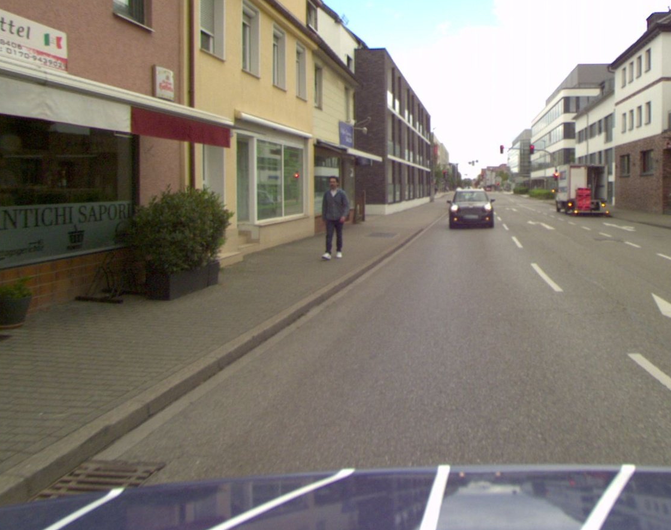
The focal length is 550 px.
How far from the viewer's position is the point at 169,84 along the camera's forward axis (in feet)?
30.2

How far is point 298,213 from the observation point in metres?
16.4

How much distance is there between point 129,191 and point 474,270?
597 cm

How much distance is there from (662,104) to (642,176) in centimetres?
495

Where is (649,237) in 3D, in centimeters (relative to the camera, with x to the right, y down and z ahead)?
(958, -76, 1510)

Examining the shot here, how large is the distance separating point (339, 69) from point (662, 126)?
1815 cm

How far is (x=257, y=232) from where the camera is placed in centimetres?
1284

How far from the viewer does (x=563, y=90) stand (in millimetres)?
70269

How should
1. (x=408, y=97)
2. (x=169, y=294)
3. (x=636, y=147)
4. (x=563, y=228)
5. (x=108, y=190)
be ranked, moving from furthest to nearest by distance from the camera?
(x=408, y=97), (x=636, y=147), (x=563, y=228), (x=108, y=190), (x=169, y=294)

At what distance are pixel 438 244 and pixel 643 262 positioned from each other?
6452mm

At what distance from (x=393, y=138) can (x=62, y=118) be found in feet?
97.3

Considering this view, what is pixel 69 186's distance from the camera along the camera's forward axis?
965cm

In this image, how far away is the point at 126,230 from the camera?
8739 millimetres

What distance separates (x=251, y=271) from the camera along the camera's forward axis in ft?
35.8

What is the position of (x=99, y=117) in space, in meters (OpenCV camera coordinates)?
(-2.24, -1.49, 5.79)

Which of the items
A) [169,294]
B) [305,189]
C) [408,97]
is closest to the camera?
[169,294]

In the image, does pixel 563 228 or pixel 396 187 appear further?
pixel 396 187

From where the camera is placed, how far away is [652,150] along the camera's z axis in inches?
1082

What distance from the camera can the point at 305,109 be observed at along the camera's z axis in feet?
51.2

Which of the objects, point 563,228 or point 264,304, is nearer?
point 264,304

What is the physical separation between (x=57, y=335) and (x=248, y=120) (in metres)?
6.47

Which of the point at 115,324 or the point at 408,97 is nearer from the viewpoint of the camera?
the point at 115,324

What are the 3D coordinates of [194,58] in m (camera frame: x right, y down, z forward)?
(-2.35, -3.63, 9.81)
